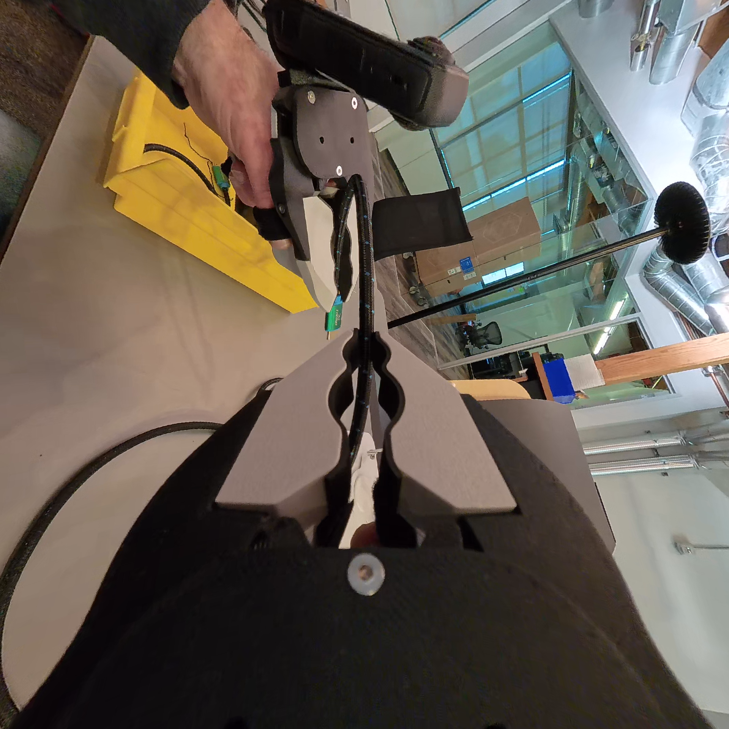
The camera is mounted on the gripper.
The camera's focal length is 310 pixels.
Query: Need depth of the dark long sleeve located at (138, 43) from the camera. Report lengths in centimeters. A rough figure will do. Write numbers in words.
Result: eighteen centimetres
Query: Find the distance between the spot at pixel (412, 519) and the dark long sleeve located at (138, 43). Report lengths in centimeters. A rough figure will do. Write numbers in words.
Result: twenty-nine centimetres
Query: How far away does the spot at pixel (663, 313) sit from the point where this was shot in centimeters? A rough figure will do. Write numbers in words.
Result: three hundred thirty-six centimetres
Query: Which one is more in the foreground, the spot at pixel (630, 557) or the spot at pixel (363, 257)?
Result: the spot at pixel (363, 257)
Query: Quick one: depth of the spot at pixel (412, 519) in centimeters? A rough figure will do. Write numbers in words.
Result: seven centimetres
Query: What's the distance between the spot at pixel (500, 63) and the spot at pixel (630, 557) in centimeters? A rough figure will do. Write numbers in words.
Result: six hundred twenty-nine centimetres
